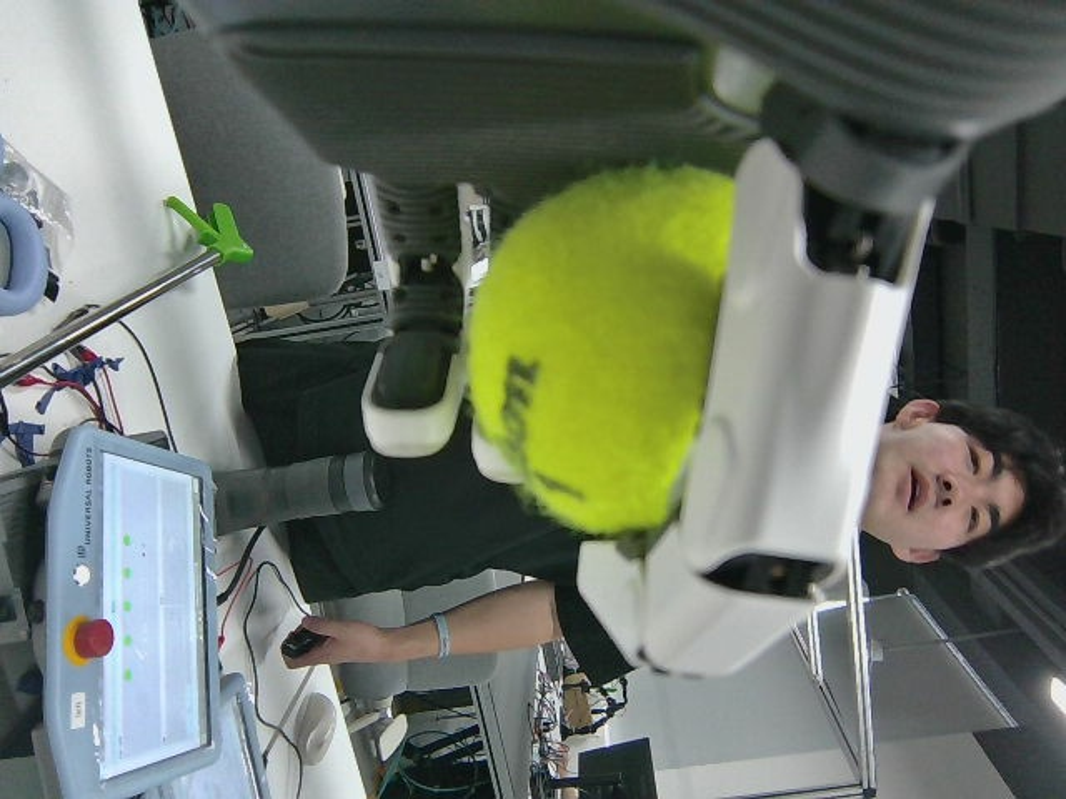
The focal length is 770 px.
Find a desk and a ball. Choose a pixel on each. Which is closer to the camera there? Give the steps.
Desk: at (184, 375), depth ≈ 94.7 cm
Ball: at (603, 343), depth ≈ 10.3 cm
Compare the depths: 10.3 < 94.7
Answer: ball
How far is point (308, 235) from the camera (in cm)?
119.4
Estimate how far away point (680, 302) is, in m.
0.101
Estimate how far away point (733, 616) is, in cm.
9.9
